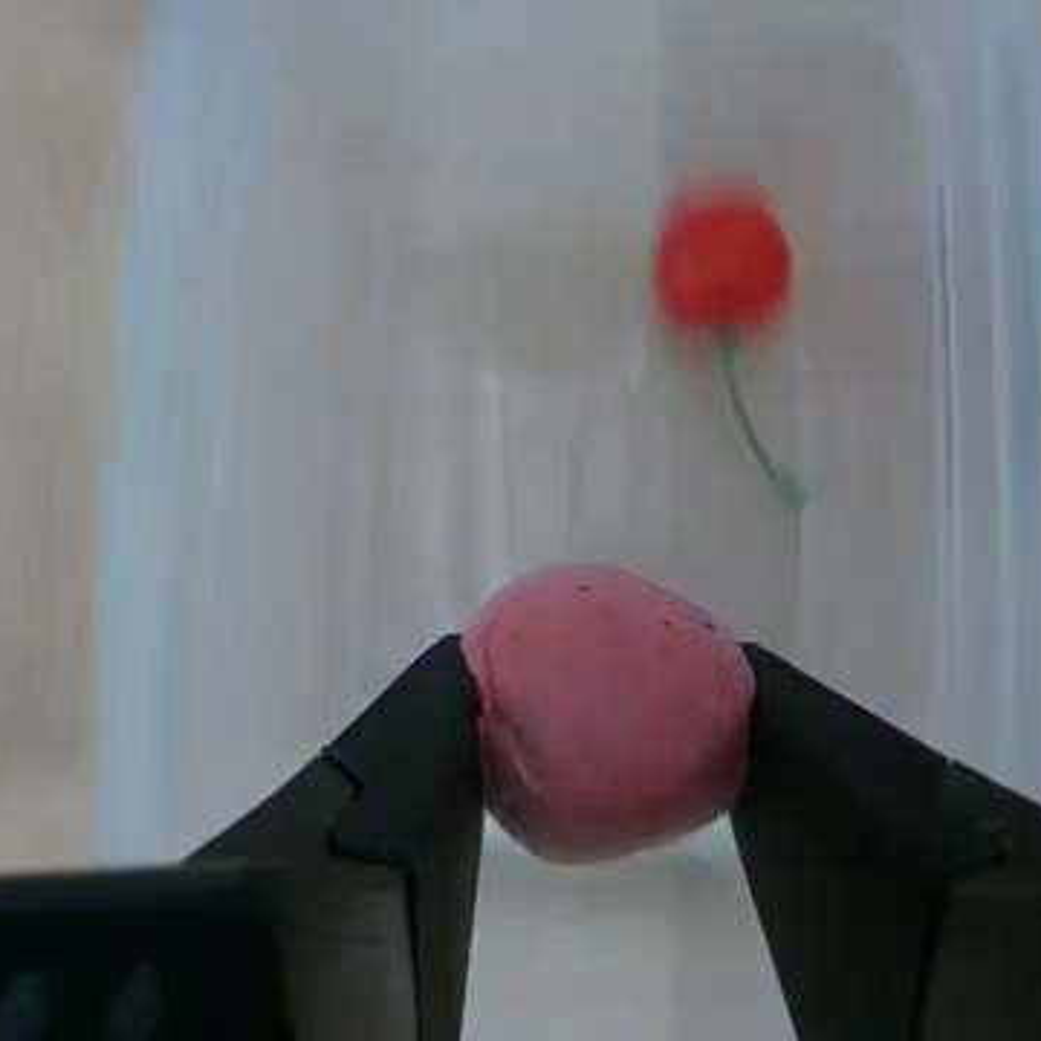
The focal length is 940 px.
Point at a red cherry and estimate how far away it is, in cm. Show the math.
Location: (721, 255)
Edges: (724, 186), (724, 331)
Apparent span = 331 − 186 = 145 px
Actual span ≈ 2.4 cm
Distance from the camera = focal length × actual span ÷ apparent span = 940 × 2.4 ÷ 145 = 15.6 cm
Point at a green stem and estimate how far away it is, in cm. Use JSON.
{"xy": [787, 487], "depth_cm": 16.9}
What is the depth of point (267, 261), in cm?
18.1
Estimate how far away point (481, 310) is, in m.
0.176
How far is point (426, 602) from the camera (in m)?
0.173
